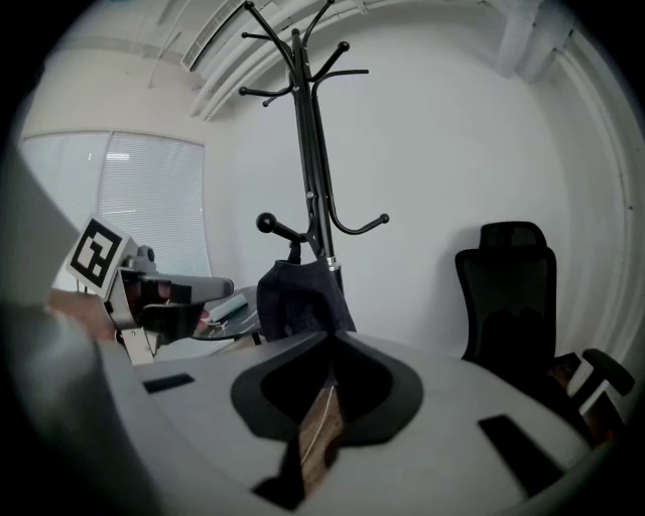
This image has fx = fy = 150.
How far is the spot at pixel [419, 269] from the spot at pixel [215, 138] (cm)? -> Roughly 247 cm.
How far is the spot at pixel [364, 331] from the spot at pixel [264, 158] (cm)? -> Roughly 157 cm.
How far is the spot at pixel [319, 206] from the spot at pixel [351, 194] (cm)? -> Roughly 68 cm.
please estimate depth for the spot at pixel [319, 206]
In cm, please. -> Roughly 25 cm.
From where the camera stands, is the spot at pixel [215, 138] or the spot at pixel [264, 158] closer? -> The spot at pixel [264, 158].
